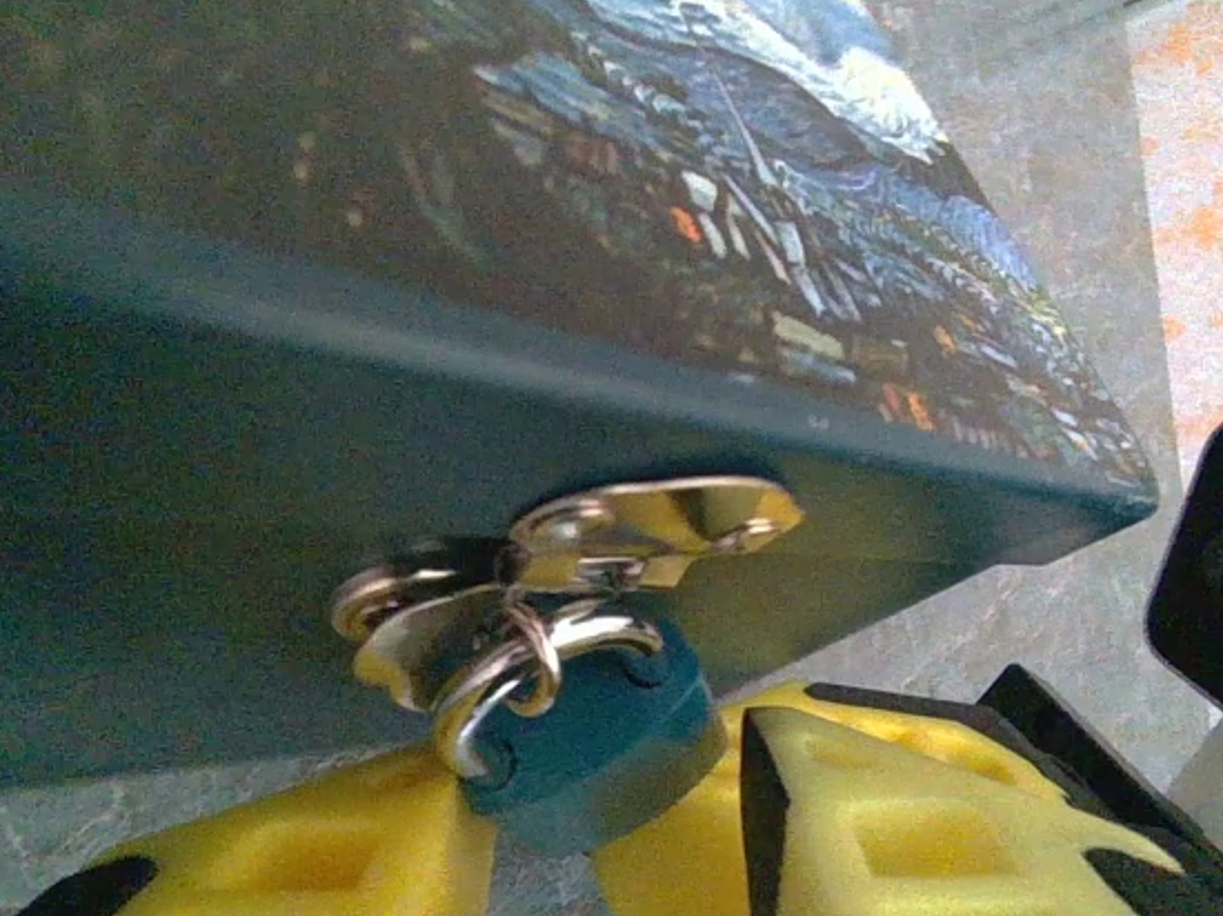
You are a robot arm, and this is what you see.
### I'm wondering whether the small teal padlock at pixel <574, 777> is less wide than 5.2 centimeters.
yes

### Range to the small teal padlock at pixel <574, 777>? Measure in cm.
7.4

